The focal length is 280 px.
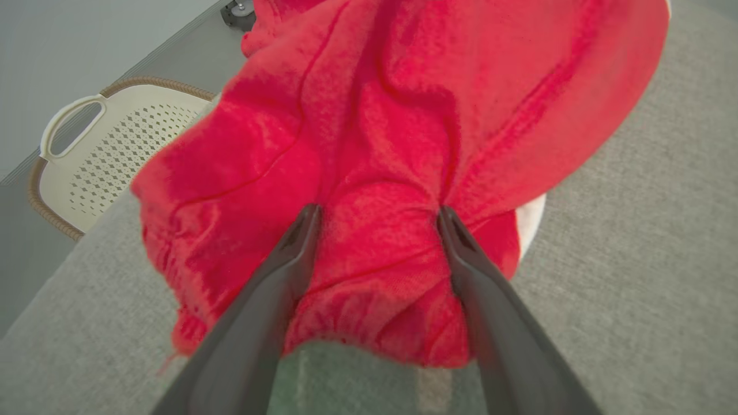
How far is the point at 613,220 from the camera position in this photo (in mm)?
98

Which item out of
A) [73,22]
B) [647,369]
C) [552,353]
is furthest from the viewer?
[73,22]

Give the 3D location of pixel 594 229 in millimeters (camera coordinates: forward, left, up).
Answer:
(97, -80, -11)

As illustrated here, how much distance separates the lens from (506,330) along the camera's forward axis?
6.2cm

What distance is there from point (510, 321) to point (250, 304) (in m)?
0.060

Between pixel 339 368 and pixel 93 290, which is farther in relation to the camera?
pixel 93 290

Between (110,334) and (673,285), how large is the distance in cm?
20.2

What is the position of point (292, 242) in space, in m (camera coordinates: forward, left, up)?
(0.084, 0.023, -0.014)

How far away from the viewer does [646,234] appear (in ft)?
0.312

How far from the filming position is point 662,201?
0.326ft

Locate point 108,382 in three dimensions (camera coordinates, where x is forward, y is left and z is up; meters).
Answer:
(0.094, 0.094, -0.067)

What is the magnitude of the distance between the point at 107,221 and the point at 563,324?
18.9cm

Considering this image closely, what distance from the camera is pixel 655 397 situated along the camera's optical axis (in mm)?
77

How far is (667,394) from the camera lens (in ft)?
0.252

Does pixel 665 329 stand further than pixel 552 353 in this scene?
Yes

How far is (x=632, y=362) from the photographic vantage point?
0.081m

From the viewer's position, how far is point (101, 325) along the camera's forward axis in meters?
0.103

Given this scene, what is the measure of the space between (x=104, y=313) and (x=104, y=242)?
0.033 meters

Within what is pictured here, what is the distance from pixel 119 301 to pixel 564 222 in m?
0.172

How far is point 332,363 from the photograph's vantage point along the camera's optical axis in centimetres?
8.8

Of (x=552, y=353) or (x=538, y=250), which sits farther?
(x=538, y=250)

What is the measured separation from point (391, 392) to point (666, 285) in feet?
0.319

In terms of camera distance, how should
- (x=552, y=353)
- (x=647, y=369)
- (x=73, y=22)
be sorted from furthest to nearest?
(x=73, y=22) > (x=647, y=369) > (x=552, y=353)
